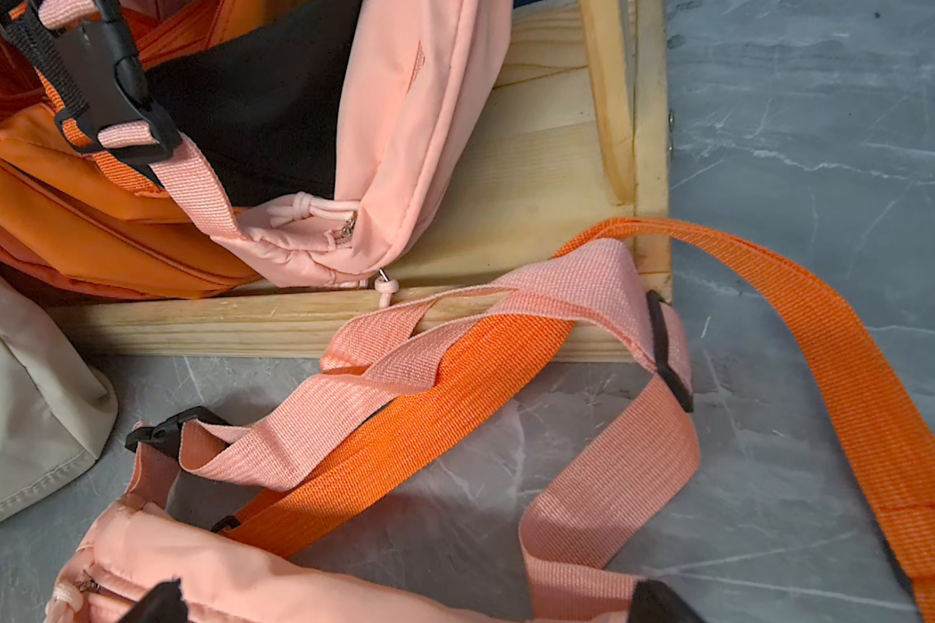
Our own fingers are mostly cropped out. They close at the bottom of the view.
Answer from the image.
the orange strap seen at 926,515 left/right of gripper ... right
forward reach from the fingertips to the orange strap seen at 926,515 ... 3 inches
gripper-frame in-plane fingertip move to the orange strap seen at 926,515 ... right by 7 inches and down by 2 inches
